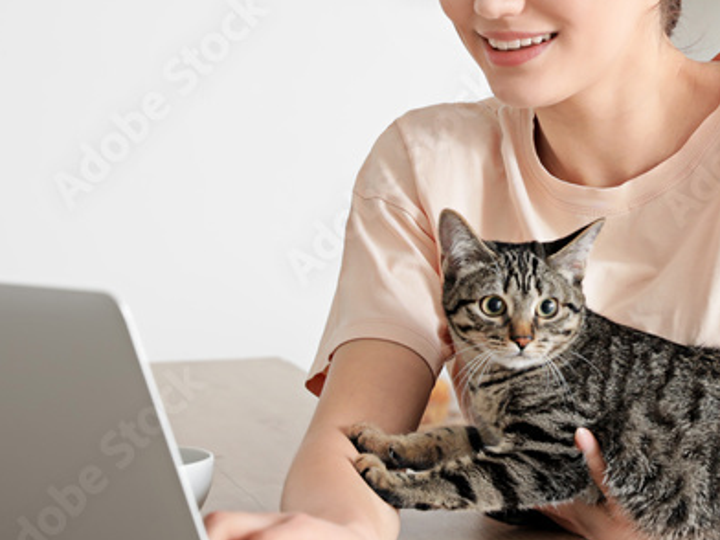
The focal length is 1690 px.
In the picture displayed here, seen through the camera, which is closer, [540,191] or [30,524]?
[30,524]

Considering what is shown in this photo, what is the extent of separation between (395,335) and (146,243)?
5.35 feet

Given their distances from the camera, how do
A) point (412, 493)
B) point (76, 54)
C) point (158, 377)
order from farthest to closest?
point (76, 54) > point (158, 377) > point (412, 493)

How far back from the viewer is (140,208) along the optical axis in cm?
299

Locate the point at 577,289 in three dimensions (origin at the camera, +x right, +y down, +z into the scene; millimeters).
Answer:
(158, 14, 1227)

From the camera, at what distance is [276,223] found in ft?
9.91

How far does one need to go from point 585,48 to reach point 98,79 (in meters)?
1.74

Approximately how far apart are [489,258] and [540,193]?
0.22 meters

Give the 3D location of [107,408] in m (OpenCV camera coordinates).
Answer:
(-0.12, 0.06, 0.82)

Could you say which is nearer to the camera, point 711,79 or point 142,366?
point 142,366

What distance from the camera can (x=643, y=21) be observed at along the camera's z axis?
1411mm

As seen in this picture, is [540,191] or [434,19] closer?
[540,191]

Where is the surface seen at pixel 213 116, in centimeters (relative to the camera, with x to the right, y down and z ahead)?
(-25, -27, 299)

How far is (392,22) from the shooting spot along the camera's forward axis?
3.00 m

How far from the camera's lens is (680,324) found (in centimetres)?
131

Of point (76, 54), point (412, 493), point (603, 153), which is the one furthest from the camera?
point (76, 54)

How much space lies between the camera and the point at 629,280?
53.7 inches

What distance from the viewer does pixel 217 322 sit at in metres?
3.02

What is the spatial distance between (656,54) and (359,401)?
39cm

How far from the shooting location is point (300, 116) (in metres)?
3.00

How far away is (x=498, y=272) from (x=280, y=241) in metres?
1.84

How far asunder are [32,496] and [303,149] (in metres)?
2.15

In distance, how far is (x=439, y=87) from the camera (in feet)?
9.88
